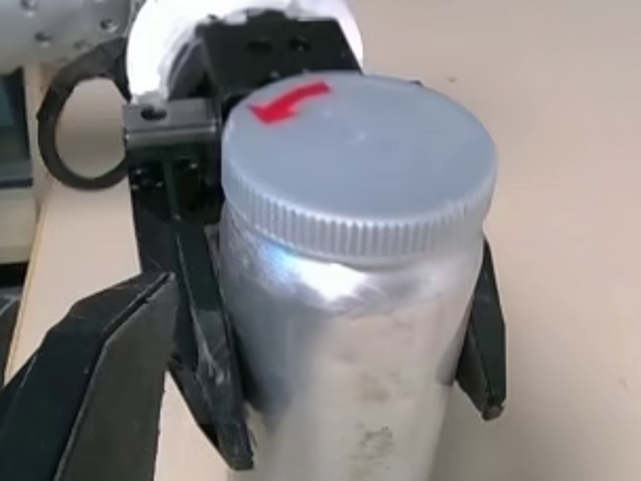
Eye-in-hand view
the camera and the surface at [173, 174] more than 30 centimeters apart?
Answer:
no
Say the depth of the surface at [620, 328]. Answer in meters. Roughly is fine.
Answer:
Roughly 0.36 meters from the viewpoint.
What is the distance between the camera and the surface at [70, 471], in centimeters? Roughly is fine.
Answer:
It's about 8 centimeters away.
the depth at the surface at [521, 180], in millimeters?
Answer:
The camera is 446 millimeters from the surface at [521, 180].
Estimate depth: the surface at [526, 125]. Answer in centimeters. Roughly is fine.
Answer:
It's about 49 centimeters away.
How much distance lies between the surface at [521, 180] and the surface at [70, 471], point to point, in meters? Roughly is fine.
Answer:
Roughly 0.39 meters.
